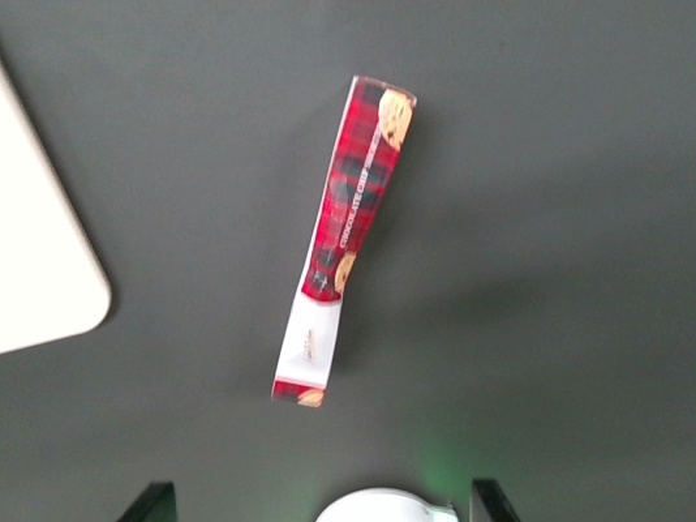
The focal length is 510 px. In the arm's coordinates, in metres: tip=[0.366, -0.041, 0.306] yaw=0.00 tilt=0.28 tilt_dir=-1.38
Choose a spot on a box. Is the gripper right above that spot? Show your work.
Box: at (342, 242)
Where the gripper would land: (320, 257)
Gap right in the image ≈ 0.017 m
Gap up in the image ≈ 0.013 m
Image right, in the arm's axes = (cos(yaw), sin(yaw)) = (cos(0.00), sin(0.00)) = (1.000, 0.000)
Image up, in the arm's axes = (-sin(yaw), cos(yaw)) = (0.000, 1.000)
Move = gap right × image right + gap up × image up = 0.017 × (1.000, 0.000) + 0.013 × (0.000, 1.000) = (0.017, 0.013) m
New position = tip + move = (0.366, -0.041) + (0.017, 0.013) = (0.383, -0.028) m
Length of the move = √(0.017² + 0.013²) = 0.021 m
Lined up (within 0.02 m)? 0.021 ≥ 0.02, so no
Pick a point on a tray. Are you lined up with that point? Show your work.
Tray: at (14, 248)
Where the gripper would land: (320, 257)
Gap right in the image ≈ -0.263 m
Gap up in the image ≈ -0.008 m
Image right, in the arm's axes = (cos(yaw), sin(yaw)) = (cos(0.00), sin(0.00)) = (1.000, 0.000)
Image up, in the arm's axes = (-sin(yaw), cos(yaw)) = (0.000, 1.000)
Move = gap right × image right + gap up × image up = -0.263 × (1.000, 0.000) + (-0.008) × (0.000, 1.000) = (-0.263, -0.008) m
New position = tip + move = (0.366, -0.041) + (-0.263, -0.008) = (0.103, -0.049) m
Length of the move = √((-0.263)² + (-0.008)²) = 0.263 m
Lined up (within 0.02 m)? 0.263 ≥ 0.02, so no
